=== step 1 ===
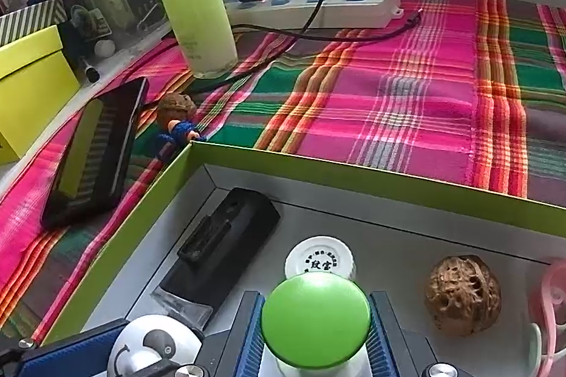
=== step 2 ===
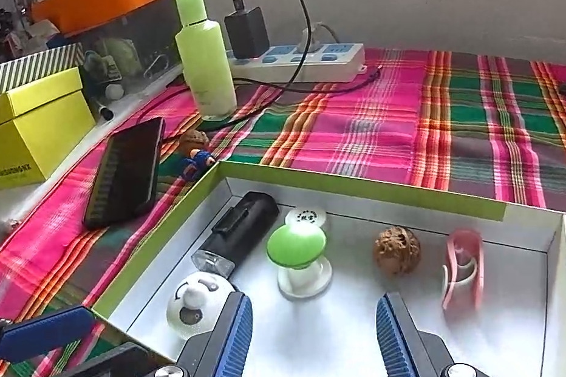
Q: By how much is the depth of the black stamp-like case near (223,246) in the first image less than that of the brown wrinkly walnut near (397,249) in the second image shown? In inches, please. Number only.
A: 1.8
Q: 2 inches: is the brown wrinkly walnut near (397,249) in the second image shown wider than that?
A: No
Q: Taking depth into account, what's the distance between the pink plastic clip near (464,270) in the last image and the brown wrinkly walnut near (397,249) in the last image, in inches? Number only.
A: 1.6
